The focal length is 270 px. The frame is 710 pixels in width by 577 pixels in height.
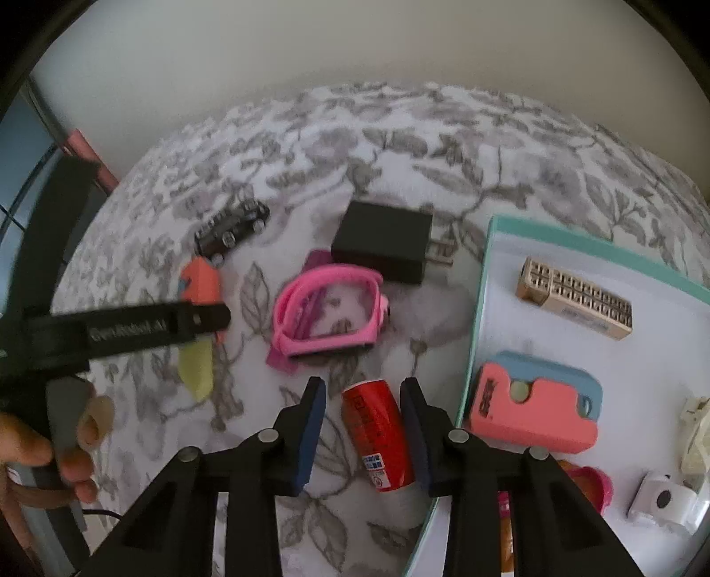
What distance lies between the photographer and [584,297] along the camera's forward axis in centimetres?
11.3

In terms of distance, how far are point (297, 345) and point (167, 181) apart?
41.7cm

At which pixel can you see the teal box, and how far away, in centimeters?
(479, 311), 11.3 centimeters

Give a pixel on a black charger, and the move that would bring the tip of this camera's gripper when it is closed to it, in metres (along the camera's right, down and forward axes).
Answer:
(382, 244), offset (0.011, -0.073, 0.014)

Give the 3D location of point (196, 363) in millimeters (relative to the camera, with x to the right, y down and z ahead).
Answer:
(-107, 33, 155)

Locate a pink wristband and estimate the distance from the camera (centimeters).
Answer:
[329, 311], 16.5 centimeters

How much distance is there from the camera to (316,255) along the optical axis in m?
0.17

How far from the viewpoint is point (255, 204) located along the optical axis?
0.672 feet

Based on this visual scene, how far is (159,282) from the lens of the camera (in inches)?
8.64

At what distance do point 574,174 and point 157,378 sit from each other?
0.39 m

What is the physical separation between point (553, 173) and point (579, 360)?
15.5 centimetres

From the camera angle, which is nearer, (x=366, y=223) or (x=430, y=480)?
(x=430, y=480)

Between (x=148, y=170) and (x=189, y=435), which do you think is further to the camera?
(x=148, y=170)

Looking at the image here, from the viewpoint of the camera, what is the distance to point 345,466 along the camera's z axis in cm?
12.7

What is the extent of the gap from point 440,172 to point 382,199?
2.13 inches

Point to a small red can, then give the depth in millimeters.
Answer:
(377, 435), 101 millimeters

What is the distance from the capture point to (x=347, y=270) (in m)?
0.15

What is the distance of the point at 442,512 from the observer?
10.3cm

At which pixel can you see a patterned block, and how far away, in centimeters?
(577, 298), 11.4 centimeters

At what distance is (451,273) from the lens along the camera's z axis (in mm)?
157

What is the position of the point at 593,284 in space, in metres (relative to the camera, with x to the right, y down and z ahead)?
(0.134, -0.016, 0.114)

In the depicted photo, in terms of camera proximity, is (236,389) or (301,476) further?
(236,389)
